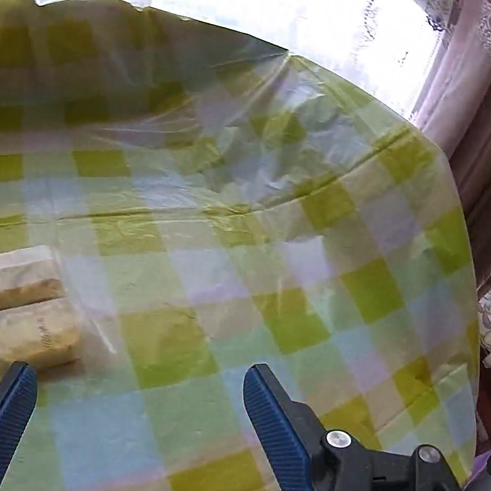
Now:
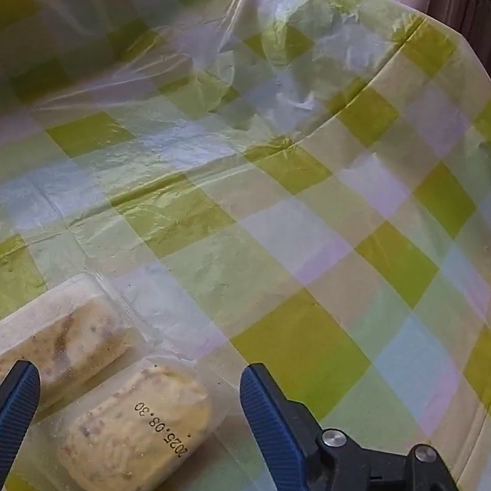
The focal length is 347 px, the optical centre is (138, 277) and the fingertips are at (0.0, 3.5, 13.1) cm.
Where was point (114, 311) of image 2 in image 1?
[54, 269]
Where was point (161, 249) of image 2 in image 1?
[105, 251]
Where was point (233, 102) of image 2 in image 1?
[217, 169]
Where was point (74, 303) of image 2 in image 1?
[34, 258]
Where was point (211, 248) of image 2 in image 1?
[138, 261]
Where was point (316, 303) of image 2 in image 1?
[195, 318]
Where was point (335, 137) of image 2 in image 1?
[290, 216]
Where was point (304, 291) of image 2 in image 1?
[189, 308]
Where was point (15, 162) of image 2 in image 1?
[43, 167]
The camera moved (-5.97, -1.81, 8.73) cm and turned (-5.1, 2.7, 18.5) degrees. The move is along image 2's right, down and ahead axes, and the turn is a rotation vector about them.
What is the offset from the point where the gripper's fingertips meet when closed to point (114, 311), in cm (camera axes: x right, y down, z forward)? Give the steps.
In image 1: (54, 269)
Lens distortion: small
Corrected for the turn = (54, 269) rotated by (5.1, -2.7, -18.5) degrees = (33, 268)
Shift in x = 33 - 114 = -81 px
Pixels from centre = 33 - 138 = -105 px
Depth = (focal length × move right - pixels from centre × move ahead) / shift = (347 × (-5.97) - (-105) × 8.73) / (-81) = (-2071.59 - (-916.65)) / (-81) = -1154.94 / (-81) = 14.3 cm
Right of the camera = (x - centre x) × depth / focal length = (114 - 138) × 14.3 / 347 = -1.0 cm
Down from the camera = (y - centre y) × depth / focal length = (311 - 277) × 14.3 / 347 = 1.4 cm
Offset = (right, down, depth) - fingertips = (-1.0, 1.4, 14.3) - (0.0, 3.5, 13.1) = (-1.0, -2.1, 1.2) cm
Between the fingers? no
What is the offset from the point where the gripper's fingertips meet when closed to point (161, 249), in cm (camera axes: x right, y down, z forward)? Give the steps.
In image 1: (105, 251)
Lens distortion: small
Corrected for the turn = (105, 251) rotated by (5.1, -2.7, -18.5) degrees = (77, 235)
Shift in x = 77 - 161 = -84 px
Pixels from centre = 77 - 138 = -61 px
Depth = (focal length × move right - pixels from centre × move ahead) / shift = (347 × (-5.97) - (-61) × 8.73) / (-84) = (-2071.59 - (-532.53)) / (-84) = -1539.06 / (-84) = 18.3 cm
Right of the camera = (x - centre x) × depth / focal length = (161 - 138) × 18.3 / 347 = 1.2 cm
Down from the camera = (y - centre y) × depth / focal length = (249 - 277) × 18.3 / 347 = -1.5 cm
Offset = (right, down, depth) - fingertips = (1.2, -1.5, 18.3) - (0.0, 3.5, 13.1) = (1.2, -5.0, 5.2) cm
Between the fingers? no
